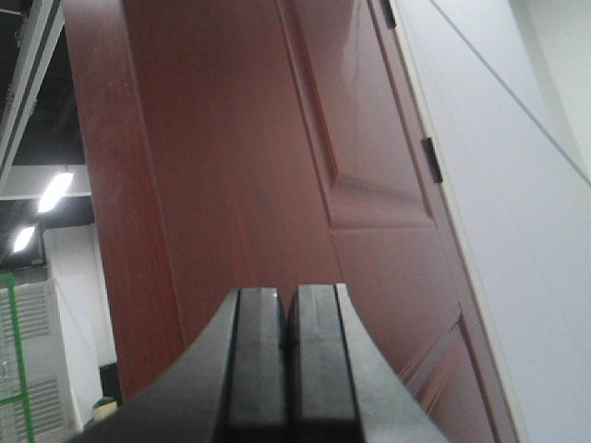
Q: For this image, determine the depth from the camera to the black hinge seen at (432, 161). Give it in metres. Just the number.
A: 0.967
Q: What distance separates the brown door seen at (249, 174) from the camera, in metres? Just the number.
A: 0.288
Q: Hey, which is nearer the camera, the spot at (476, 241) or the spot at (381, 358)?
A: spot at (381, 358)
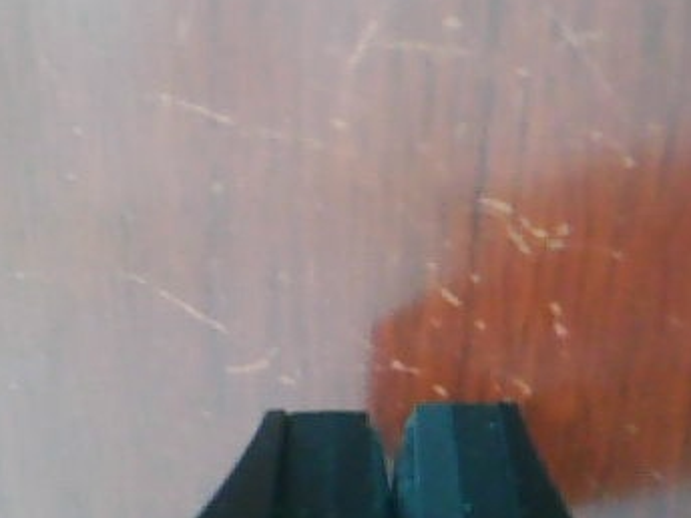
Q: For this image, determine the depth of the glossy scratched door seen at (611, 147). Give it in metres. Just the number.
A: 0.106
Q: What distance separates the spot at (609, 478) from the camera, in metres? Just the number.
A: 0.121
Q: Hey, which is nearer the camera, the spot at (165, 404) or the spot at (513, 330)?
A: spot at (513, 330)
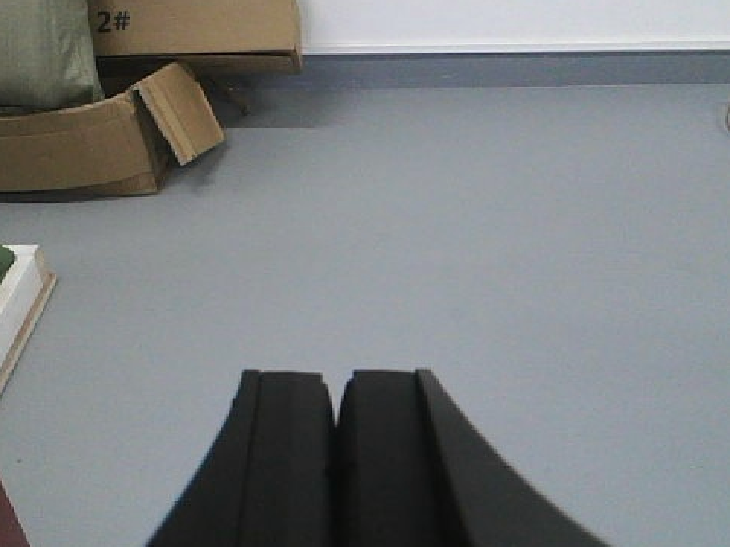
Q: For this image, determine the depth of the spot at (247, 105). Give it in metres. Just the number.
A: 2.135
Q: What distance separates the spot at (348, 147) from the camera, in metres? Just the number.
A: 1.980
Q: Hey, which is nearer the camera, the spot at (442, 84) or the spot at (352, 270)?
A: spot at (352, 270)
